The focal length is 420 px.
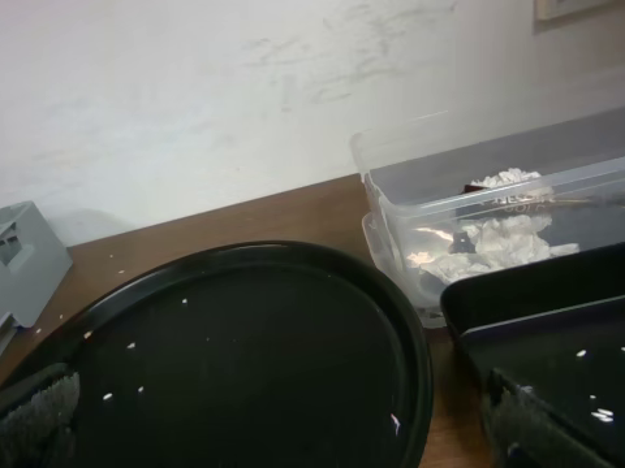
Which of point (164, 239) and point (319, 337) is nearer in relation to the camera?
point (319, 337)

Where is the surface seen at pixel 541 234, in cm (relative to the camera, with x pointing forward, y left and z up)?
(32.4, -16.7, 0.0)

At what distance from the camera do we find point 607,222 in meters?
0.33

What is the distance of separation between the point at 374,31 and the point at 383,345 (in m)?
0.41

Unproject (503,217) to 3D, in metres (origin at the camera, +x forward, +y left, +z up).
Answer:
(0.302, -0.131, 0.011)

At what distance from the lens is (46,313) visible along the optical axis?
485mm

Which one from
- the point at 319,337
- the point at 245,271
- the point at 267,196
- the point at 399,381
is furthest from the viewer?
the point at 267,196

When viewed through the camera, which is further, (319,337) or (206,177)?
(206,177)

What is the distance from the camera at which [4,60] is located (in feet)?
1.70

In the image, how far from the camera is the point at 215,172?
2.041 ft

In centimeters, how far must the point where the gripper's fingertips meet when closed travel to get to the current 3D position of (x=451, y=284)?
23.7

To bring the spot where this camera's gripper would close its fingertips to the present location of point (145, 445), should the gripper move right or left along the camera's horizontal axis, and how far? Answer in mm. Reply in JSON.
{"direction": "left", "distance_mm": 112}

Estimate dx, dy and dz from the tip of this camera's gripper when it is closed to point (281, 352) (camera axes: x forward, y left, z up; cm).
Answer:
(25.2, 1.7, -6.3)

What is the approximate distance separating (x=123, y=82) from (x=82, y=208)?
0.21 meters

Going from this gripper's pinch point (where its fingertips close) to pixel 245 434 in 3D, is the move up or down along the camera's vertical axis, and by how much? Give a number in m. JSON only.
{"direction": "down", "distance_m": 0.103}

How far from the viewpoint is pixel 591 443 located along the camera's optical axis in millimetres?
66

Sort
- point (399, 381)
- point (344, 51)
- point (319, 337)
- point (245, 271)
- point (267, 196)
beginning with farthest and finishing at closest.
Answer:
point (267, 196), point (344, 51), point (245, 271), point (319, 337), point (399, 381)

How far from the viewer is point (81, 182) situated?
0.61 m

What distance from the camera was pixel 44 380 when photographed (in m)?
0.08

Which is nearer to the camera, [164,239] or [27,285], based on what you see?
[27,285]

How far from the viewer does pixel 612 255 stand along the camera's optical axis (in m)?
0.31

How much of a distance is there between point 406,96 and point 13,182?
59.0cm

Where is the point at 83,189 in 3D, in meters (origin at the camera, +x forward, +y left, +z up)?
(0.613, 0.347, 0.068)

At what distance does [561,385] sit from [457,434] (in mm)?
73

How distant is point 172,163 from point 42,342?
0.31 metres

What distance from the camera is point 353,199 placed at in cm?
56.8

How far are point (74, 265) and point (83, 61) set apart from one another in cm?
28.2
